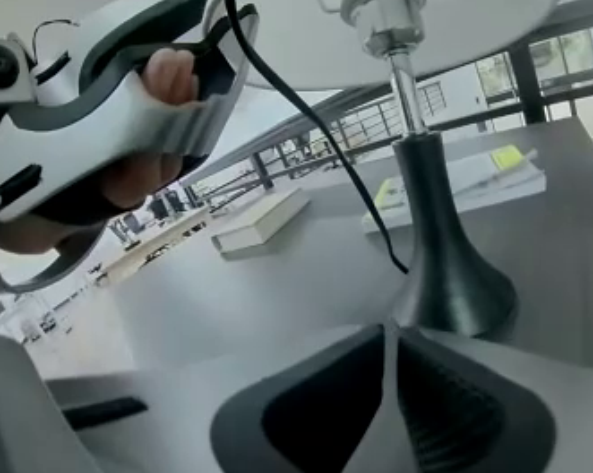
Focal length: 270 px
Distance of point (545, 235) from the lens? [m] 0.187 m.
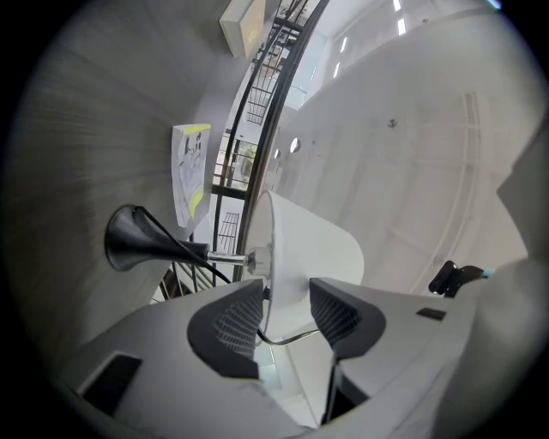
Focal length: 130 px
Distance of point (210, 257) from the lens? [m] 0.166 m.
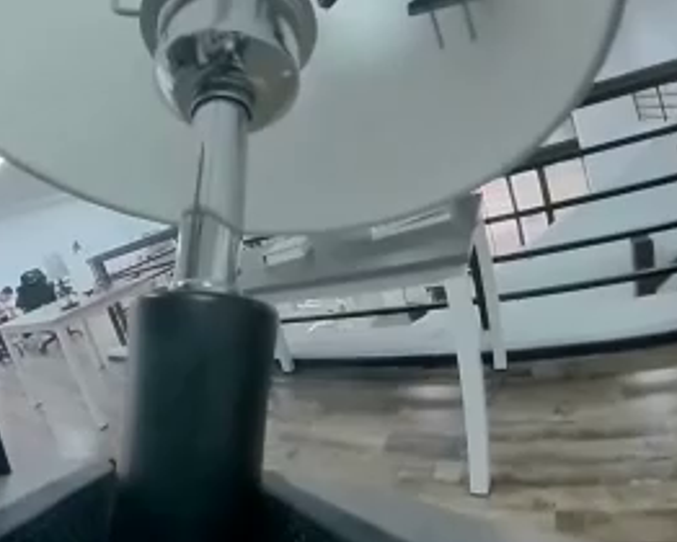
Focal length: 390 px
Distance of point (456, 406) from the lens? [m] 1.697 m.
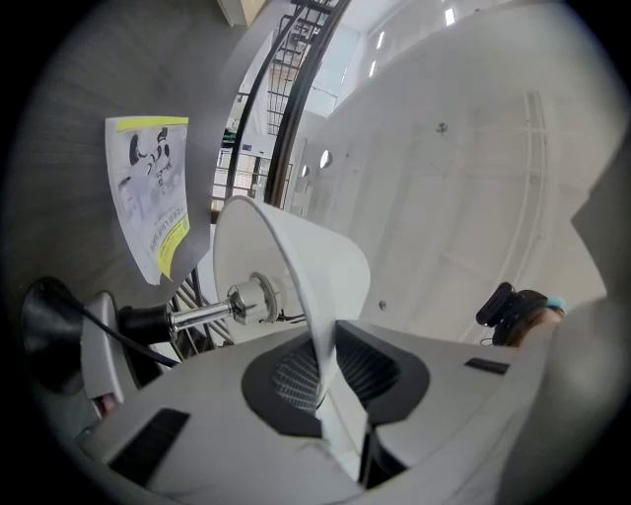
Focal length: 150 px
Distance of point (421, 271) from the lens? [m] 1.984 m.
